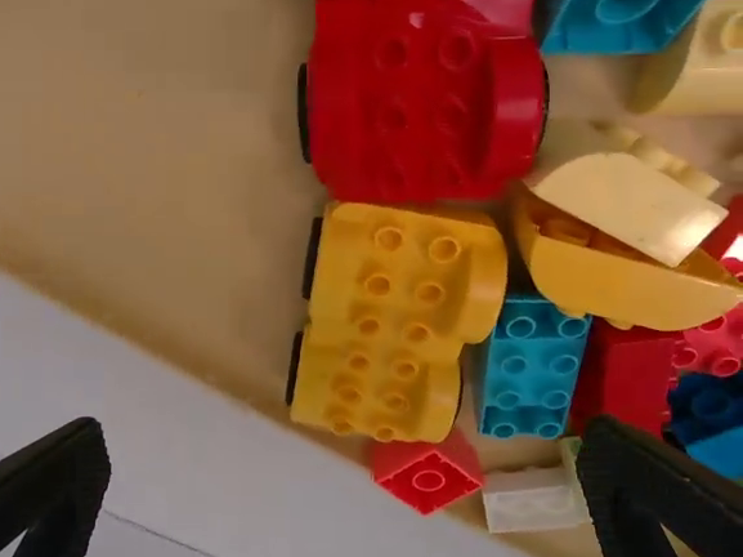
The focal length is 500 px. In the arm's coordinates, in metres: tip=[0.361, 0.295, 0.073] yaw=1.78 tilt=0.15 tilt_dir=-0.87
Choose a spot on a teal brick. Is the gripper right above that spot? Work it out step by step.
Teal brick: at (535, 371)
Going straight down, the gripper lands at: (372, 268)
Error right in the image ≈ 0.057 m
Error up in the image ≈ -0.043 m
Image right, in the arm's axes = (cos(yaw), sin(yaw)) = (cos(1.78), sin(1.78)) = (-0.208, 0.978)
Image up, in the arm's axes = (-sin(yaw), cos(yaw)) = (-0.978, -0.208)
Move = error right * image right + error up * image up = 0.057 * (-0.208, 0.978) + (-0.043) * (-0.978, -0.208) = (0.030, 0.065) m
New position = tip + move = (0.361, 0.295) + (0.030, 0.065) = (0.391, 0.360) m
Distance to move = sqrt(0.030^2 + 0.065^2) = 0.072 m
Lined up (within 0.02 m)? 0.072 >= 0.02, so no
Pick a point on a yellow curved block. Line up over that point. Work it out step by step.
Yellow curved block: at (627, 276)
Going straight down, the gripper lands at: (372, 268)
Error right in the image ≈ 0.074 m
Error up in the image ≈ 0.002 m
Image right, in the arm's axes = (cos(yaw), sin(yaw)) = (cos(1.78), sin(1.78)) = (-0.208, 0.978)
Image up, in the arm's axes = (-sin(yaw), cos(yaw)) = (-0.978, -0.208)
Move = error right * image right + error up * image up = 0.074 * (-0.208, 0.978) + 0.002 * (-0.978, -0.208) = (-0.017, 0.072) m
New position = tip + move = (0.361, 0.295) + (-0.017, 0.072) = (0.344, 0.367) m
Distance to move = sqrt((-0.017)^2 + 0.072^2) = 0.074 m
Lined up before the move (within 0.02 m)? 0.074 >= 0.02, so no
